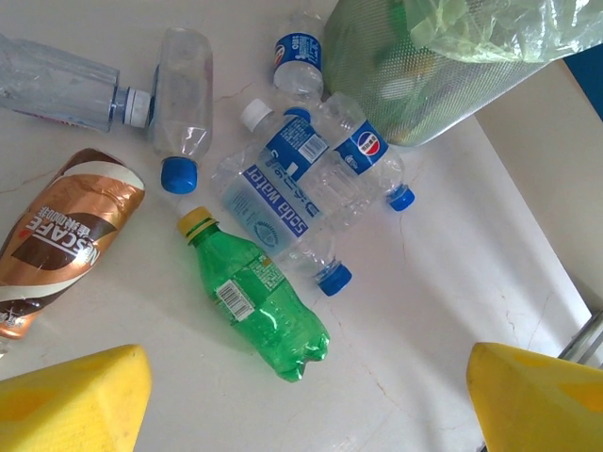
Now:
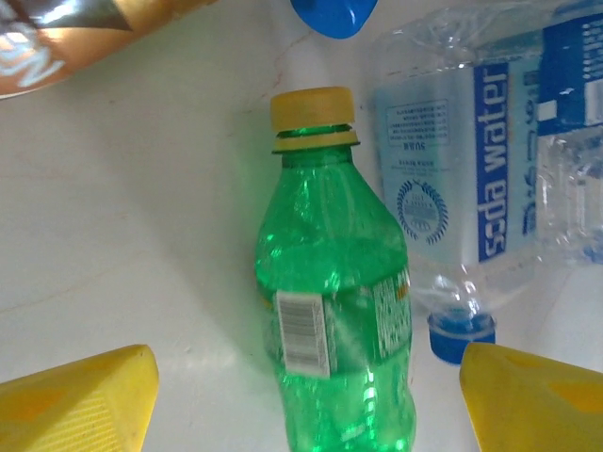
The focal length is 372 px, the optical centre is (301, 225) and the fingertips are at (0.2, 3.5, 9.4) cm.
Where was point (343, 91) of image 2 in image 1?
[200, 208]
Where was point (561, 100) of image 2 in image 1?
[295, 161]
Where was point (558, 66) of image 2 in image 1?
[282, 151]
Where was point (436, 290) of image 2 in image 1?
[296, 262]
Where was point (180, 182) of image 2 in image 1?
[159, 280]
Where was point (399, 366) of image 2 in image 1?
[283, 292]
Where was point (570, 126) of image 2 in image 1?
[306, 167]
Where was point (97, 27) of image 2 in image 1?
[107, 234]
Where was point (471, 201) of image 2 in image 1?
[276, 216]
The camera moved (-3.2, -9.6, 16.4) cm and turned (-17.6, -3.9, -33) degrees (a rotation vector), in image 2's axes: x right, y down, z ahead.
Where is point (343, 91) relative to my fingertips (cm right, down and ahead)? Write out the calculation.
Same point in image 1: (200, 208)
Lens distortion: small
Corrected for the turn = (200, 208) rotated by (17.6, 3.9, 33) degrees = (279, 45)
Shift in x = 279 − 343 = -64 px
Pixels from centre = 279 − 301 = -22 px
Depth = (focal length × move right − pixels from centre × move ahead) ÷ shift = (372 × (-3.2) − (-22) × 16.4) ÷ (-64) = (-1190.4 − (-360.8)) ÷ (-64) = -829.6 ÷ (-64) = 13.0 cm
Right of the camera = (x − centre x) × depth ÷ focal length = (343 − 301) × 13.0 ÷ 372 = 1.5 cm
Down from the camera = (y − centre y) × depth ÷ focal length = (91 − 225) × 13.0 ÷ 372 = -4.7 cm
From the fingertips = (right, down, depth) − fingertips = (1.5, -4.7, 13.0) − (0.2, 3.5, 9.4) = (1.3, -8.2, 3.6) cm
Between the fingers? no
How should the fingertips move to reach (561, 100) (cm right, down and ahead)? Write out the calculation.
Same point in image 1: (295, 161)
Lens distortion: small
Corrected for the turn = (295, 161) rotated by (17.6, 3.9, 33) degrees = (394, 55)
Shift in x = 394 − 561 = -167 px
Pixels from centre = 394 − 301 = 93 px
Depth = (focal length × move right − pixels from centre × move ahead) ÷ shift = (372 × (-3.2) − 93 × 16.4) ÷ (-167) = (-1190.4 − 1525.2) ÷ (-167) = -2715.6 ÷ (-167) = 16.3 cm
Right of the camera ≈ 11.5 cm
Down from the camera ≈ -5.6 cm
From the fingertips = (right, down, depth) − fingertips = (11.5, -5.6, 16.3) − (0.2, 3.5, 9.4) = (11.3, -9.1, 6.9) cm
Between the fingers? no
